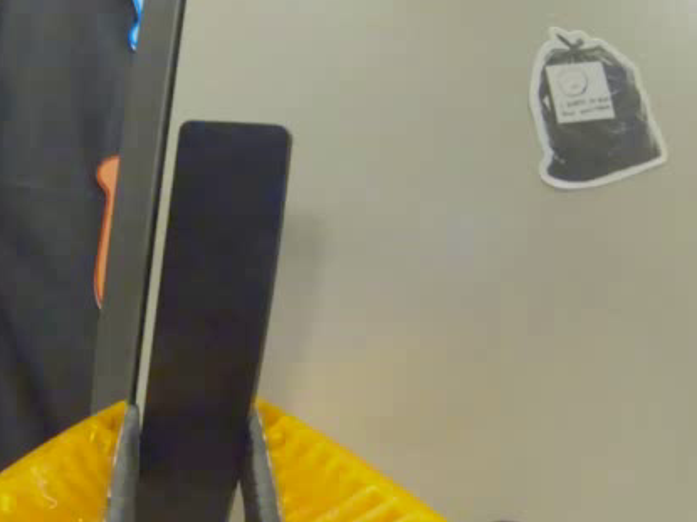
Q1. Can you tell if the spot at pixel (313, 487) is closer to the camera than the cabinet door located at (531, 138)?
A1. Yes

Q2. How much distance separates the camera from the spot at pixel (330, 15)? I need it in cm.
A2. 16.6 cm

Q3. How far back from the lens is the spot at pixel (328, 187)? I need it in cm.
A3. 17.1 cm

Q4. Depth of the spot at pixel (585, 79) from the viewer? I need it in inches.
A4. 6.1 in

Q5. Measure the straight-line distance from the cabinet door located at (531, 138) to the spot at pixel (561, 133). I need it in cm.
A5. 1.1 cm

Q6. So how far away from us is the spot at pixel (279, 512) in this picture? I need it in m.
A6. 0.093 m

